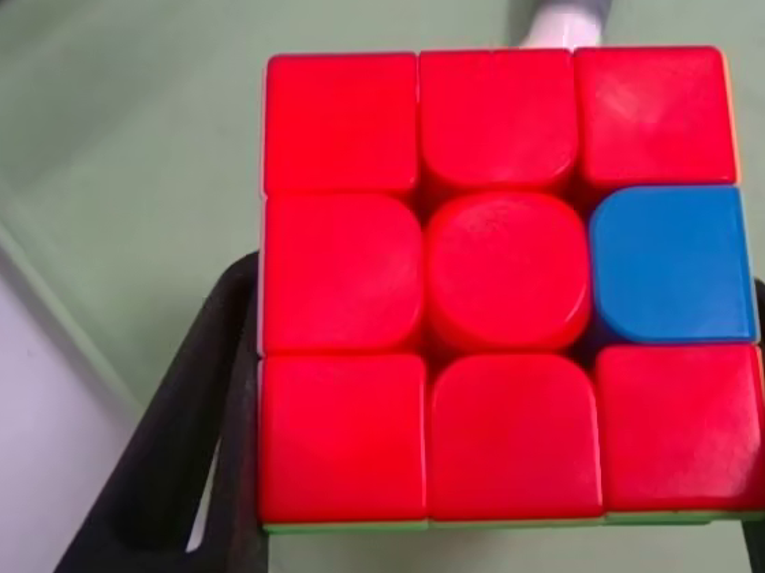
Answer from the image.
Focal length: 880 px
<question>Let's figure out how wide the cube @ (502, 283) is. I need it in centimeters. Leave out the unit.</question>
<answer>6.0</answer>
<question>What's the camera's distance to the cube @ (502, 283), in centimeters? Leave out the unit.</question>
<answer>10.7</answer>
